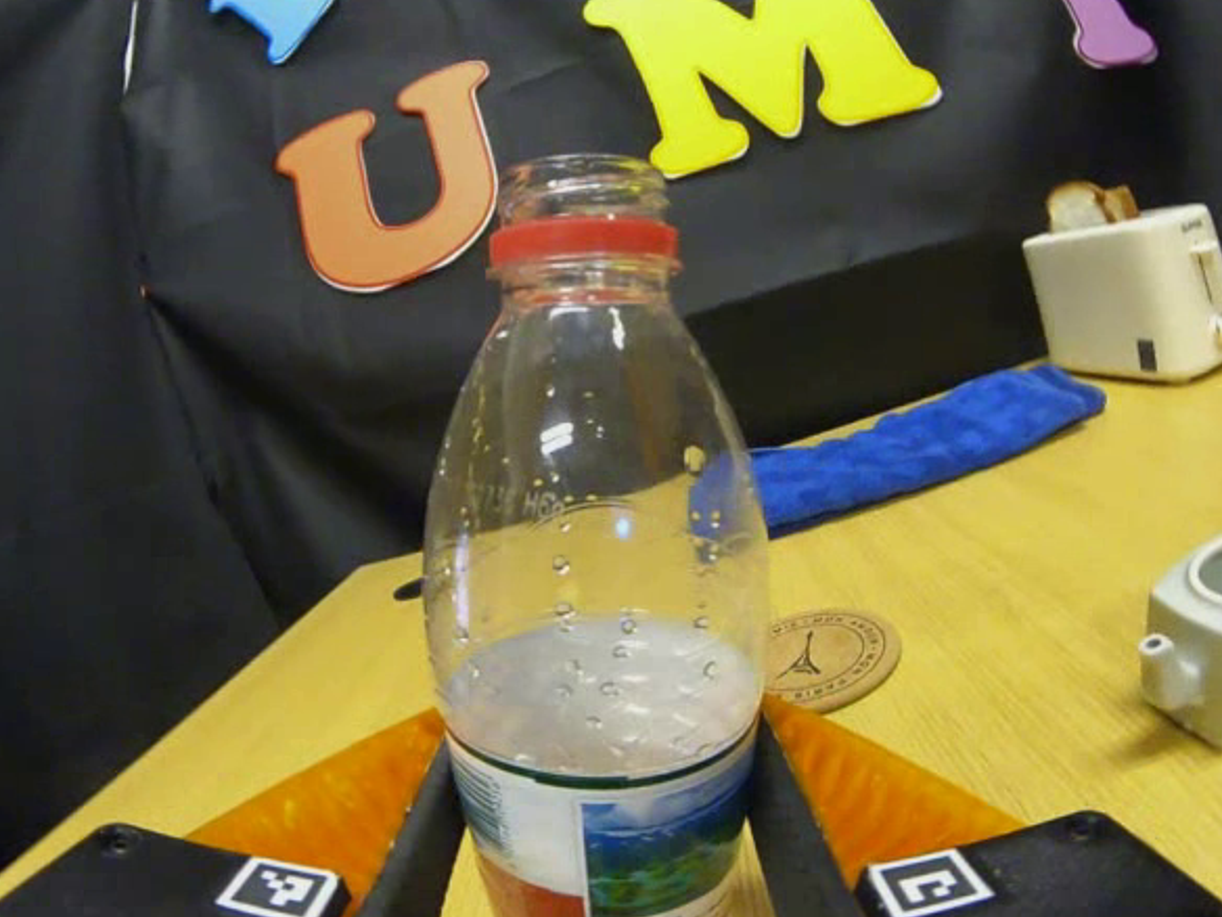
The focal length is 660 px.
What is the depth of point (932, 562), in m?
0.331
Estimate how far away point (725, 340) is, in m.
0.622
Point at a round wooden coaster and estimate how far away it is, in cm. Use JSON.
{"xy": [829, 643], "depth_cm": 28.5}
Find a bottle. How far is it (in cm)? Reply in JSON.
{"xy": [595, 539], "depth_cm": 9.1}
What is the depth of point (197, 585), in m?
0.642
